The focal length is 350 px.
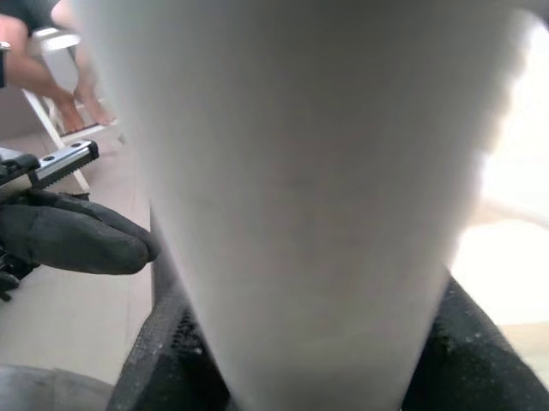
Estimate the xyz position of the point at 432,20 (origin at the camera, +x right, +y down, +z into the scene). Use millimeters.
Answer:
(18, -21, 40)

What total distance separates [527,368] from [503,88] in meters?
0.046

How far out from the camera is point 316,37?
4.0 cm

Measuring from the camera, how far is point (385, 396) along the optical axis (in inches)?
2.39

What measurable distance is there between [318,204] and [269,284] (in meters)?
0.017

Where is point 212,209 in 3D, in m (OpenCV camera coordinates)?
(-0.010, 0.001, 0.053)

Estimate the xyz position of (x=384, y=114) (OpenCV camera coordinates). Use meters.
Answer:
(0.014, -0.011, 0.044)

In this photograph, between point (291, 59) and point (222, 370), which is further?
point (222, 370)

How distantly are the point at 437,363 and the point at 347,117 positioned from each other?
47mm

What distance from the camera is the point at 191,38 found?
4.2 centimetres

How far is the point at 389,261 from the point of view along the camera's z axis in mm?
55

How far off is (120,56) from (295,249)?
37mm

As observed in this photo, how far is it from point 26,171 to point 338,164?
0.570ft

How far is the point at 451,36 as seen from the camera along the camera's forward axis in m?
0.041

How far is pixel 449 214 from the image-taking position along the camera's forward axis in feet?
0.179

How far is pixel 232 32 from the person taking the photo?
1.61 inches

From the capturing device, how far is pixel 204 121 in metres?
0.046

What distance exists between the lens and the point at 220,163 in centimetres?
4.9
